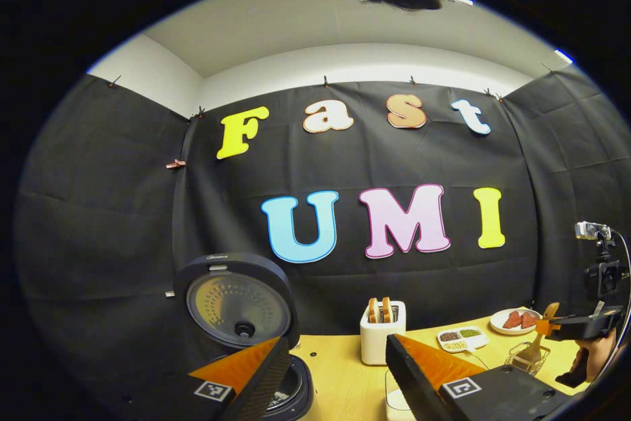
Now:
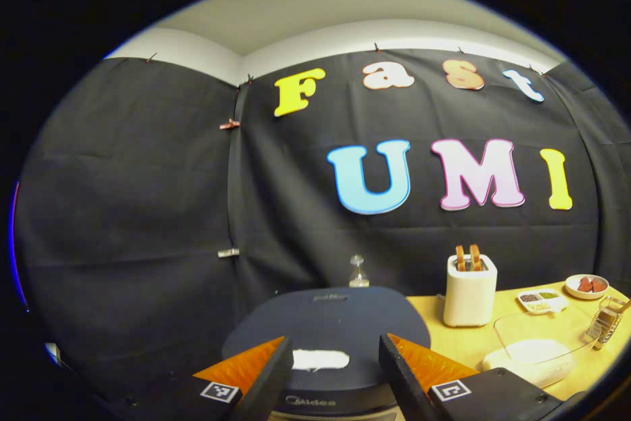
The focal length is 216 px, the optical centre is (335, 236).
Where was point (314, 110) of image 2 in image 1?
[252, 155]
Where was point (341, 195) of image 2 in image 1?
[273, 245]
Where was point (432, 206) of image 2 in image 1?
[357, 255]
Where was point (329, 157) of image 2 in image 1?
[263, 207]
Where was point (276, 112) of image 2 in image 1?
[219, 155]
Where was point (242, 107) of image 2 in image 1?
[189, 145]
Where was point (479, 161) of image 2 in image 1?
[406, 209]
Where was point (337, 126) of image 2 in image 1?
[273, 174]
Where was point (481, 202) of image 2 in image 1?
[405, 249]
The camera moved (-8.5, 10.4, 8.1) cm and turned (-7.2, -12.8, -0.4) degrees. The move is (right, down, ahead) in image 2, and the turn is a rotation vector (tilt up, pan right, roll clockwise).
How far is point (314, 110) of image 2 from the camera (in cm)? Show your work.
Same point in image 1: (252, 155)
Lens distortion: too large to triangulate
Depth ≈ 83.1 cm
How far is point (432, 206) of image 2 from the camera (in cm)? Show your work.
Same point in image 1: (357, 255)
Lens distortion: too large to triangulate
Depth ≈ 73.9 cm
